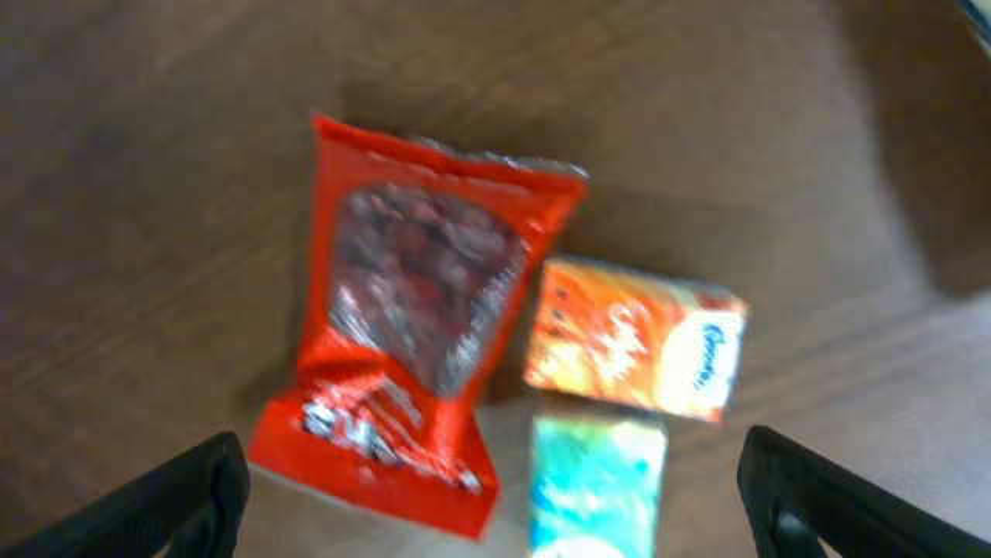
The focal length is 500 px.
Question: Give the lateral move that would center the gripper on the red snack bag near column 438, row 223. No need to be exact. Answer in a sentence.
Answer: Taken left-right from the claw, the red snack bag near column 438, row 223 is located 2 centimeters left.

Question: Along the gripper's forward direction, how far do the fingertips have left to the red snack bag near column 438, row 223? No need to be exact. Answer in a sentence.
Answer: Along the gripper's pointing direction, the red snack bag near column 438, row 223 lies ahead of the fingertips by 11 centimeters.

